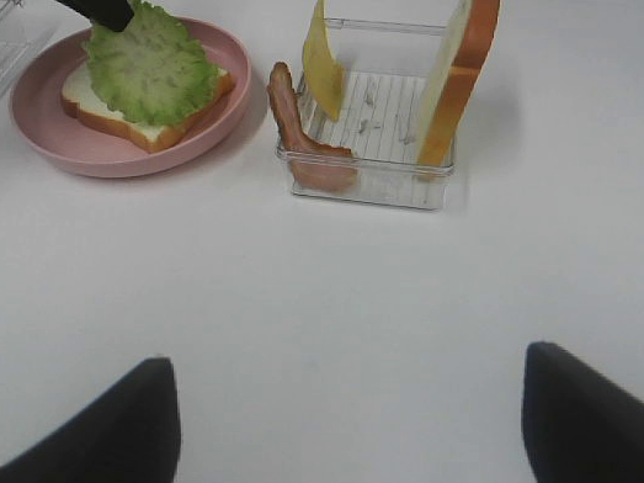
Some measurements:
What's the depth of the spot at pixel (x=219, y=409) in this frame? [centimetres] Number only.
37.8
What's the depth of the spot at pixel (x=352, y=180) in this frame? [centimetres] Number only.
46.7
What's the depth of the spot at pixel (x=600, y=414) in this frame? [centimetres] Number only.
8.9
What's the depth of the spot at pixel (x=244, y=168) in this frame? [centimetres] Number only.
51.1
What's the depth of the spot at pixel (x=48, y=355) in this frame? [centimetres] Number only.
40.6
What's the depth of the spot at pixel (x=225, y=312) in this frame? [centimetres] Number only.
42.1
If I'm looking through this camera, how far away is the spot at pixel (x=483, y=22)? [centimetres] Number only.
40.6
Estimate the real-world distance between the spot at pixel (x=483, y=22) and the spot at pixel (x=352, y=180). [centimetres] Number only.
14.3
